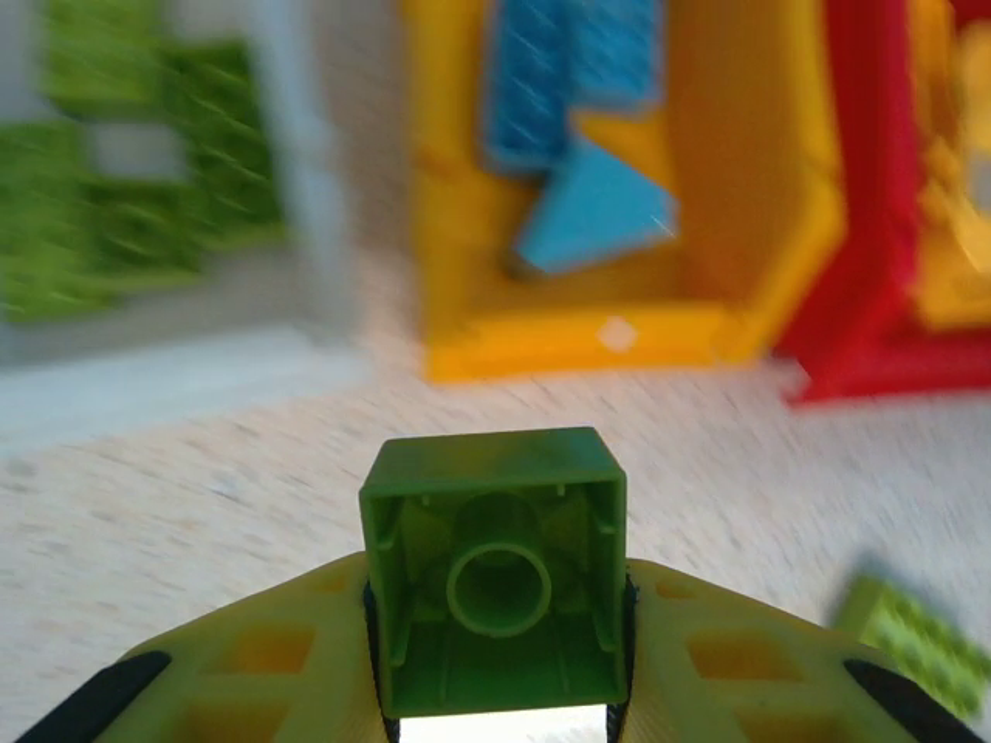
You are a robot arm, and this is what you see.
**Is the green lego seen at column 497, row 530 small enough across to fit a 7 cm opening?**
yes

